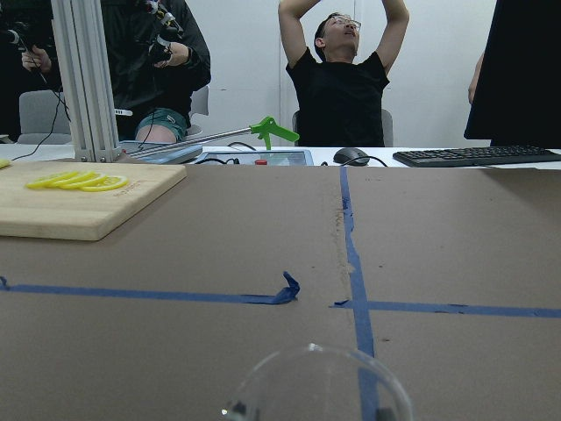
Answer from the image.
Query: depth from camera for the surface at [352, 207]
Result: 472 mm.
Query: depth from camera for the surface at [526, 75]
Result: 654 mm.
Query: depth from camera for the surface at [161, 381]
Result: 215 mm.
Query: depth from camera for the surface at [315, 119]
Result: 1498 mm.
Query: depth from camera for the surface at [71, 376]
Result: 219 mm.
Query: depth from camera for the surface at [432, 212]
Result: 455 mm.
